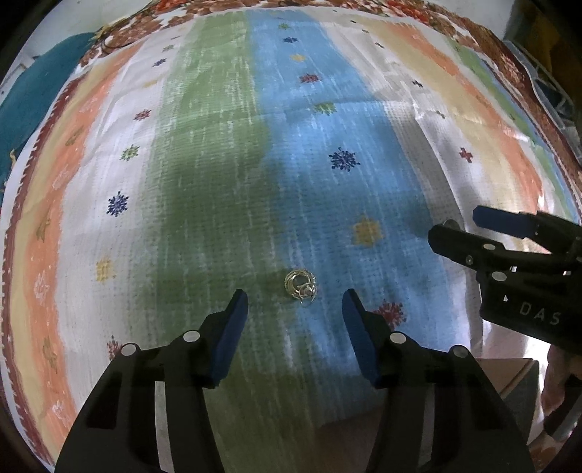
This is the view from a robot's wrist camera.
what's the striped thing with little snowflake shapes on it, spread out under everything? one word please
cloth

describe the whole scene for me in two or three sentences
a wrinkled cloth with green, blue, white and orange stripes and scattered snowflake shapes covers most of the view. a small shiny piece of metal jewelry sits near the middle of it, with two black gripper fingers reaching in from the bottom. another black gripper comes in from the right side, holding something small at its tip.

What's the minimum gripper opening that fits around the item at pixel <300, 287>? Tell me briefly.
About 2.0 cm.

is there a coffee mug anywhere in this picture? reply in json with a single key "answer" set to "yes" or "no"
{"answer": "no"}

